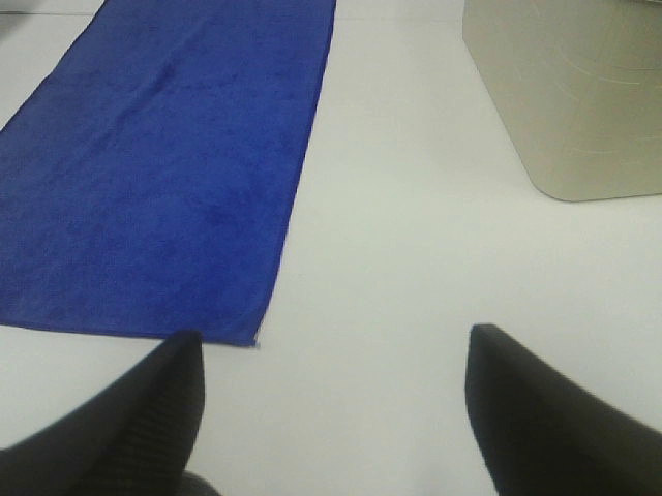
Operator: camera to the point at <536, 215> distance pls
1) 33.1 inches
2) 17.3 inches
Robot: 2
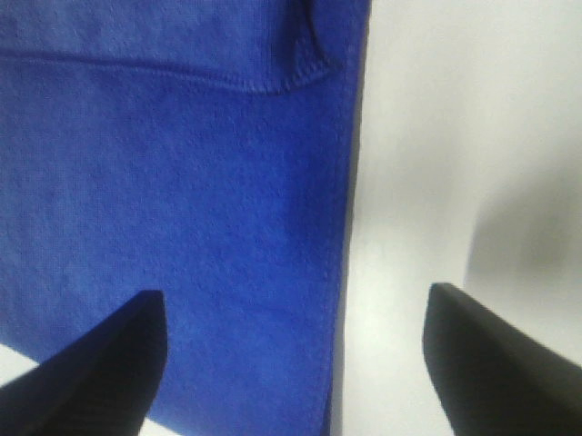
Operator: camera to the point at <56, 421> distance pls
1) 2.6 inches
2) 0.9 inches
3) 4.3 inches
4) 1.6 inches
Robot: 1
